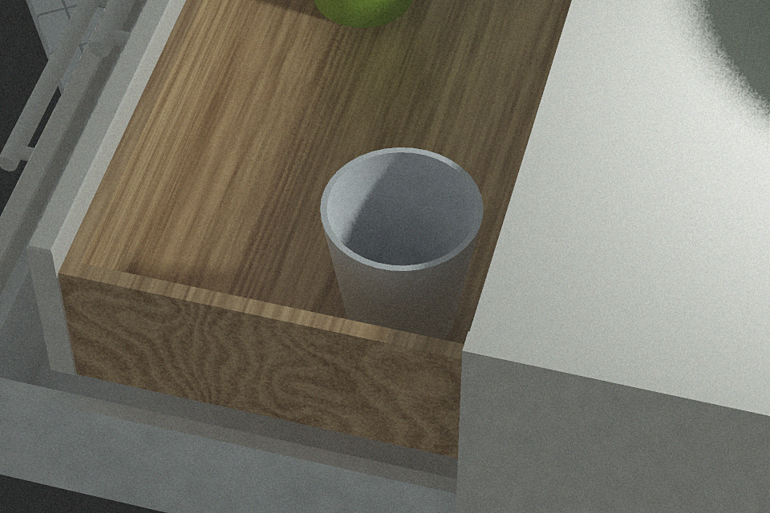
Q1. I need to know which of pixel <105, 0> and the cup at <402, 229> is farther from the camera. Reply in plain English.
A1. From the camera's viewpoint, the farther of pixel <105, 0> and the cup at <402, 229> is pixel <105, 0>.

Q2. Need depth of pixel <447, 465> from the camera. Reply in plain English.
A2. The camera sees pixel <447, 465> at a depth of 111.0 centimetres.

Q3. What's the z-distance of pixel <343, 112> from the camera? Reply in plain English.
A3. Pixel <343, 112> has a depth from the camera of 112.4 centimetres.

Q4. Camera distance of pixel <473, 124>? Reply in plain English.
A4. The camera depth at pixel <473, 124> is 111.8 centimetres.

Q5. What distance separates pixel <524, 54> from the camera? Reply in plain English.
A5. Relative to the camera, pixel <524, 54> sits at a depth of 115.0 centimetres.

